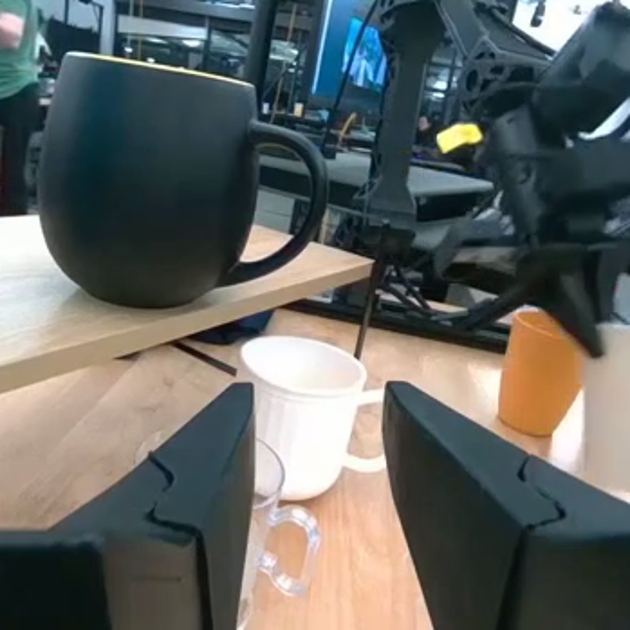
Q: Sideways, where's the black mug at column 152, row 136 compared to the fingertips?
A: 56 millimetres left
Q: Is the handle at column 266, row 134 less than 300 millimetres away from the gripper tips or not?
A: yes
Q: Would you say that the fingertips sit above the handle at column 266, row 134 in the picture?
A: no
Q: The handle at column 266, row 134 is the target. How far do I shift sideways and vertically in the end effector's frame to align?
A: 11 millimetres left; 41 millimetres up
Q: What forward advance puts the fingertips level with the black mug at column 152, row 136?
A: 145 millimetres
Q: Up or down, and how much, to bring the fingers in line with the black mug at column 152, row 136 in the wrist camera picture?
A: 42 millimetres up
